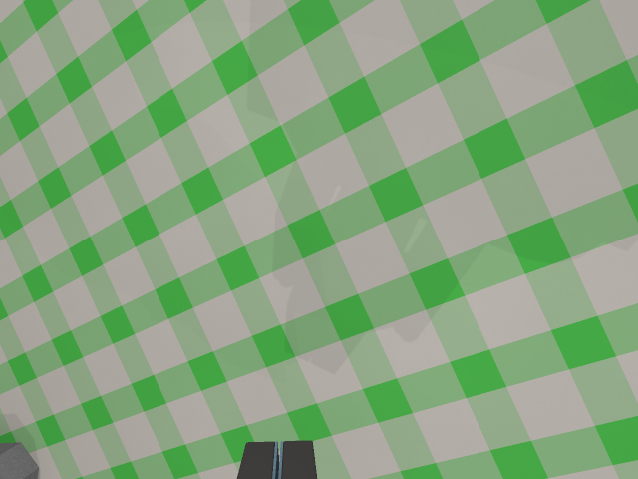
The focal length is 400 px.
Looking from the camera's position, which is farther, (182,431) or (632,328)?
(182,431)

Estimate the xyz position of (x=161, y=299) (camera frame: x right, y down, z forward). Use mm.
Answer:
(-61, 23, 155)

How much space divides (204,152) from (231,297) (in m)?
0.053

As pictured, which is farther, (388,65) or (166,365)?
(166,365)

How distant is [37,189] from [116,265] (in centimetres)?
4.8

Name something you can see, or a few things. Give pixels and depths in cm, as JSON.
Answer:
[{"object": "nut", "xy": [16, 462], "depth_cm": 18.2}]

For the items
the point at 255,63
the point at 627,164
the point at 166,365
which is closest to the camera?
the point at 627,164

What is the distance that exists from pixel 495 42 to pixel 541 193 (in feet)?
0.144

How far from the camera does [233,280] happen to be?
0.145 metres

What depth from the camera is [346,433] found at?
0.140 m

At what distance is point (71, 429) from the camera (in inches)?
7.01

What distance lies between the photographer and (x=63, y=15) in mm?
151

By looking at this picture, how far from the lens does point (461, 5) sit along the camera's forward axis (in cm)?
11.3

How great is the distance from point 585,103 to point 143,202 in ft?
0.482

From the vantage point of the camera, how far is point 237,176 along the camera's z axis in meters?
0.139

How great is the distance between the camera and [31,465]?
18.5 centimetres

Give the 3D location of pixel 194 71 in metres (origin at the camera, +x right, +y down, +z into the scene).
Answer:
(-0.043, -0.058, 0.139)

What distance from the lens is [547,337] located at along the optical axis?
11.7 centimetres
